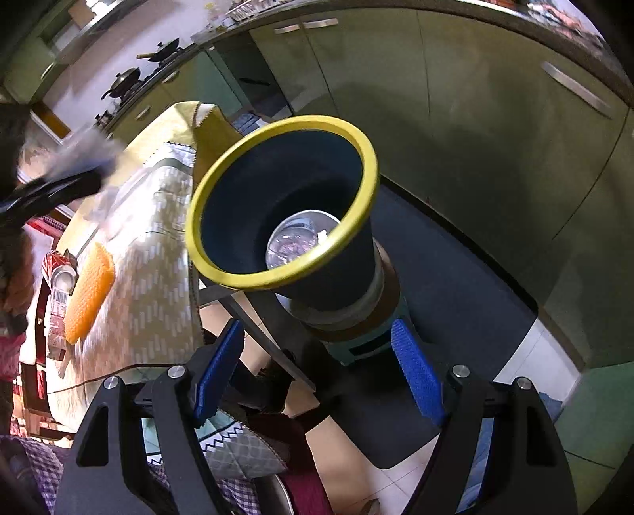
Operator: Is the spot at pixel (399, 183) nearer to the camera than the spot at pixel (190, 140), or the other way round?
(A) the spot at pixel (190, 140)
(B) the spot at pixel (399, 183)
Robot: (A)
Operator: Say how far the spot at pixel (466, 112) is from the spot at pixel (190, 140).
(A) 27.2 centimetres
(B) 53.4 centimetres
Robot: (B)
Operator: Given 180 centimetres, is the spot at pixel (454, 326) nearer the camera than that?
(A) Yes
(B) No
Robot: (A)
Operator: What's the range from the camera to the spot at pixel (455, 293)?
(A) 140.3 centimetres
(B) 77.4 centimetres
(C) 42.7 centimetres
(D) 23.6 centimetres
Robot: (B)
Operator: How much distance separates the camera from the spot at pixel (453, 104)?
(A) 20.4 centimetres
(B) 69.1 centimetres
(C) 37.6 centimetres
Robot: (C)
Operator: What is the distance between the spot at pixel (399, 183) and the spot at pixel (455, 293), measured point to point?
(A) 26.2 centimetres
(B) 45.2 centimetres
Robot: (B)
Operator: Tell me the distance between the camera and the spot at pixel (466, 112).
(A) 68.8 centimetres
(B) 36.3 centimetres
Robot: (B)
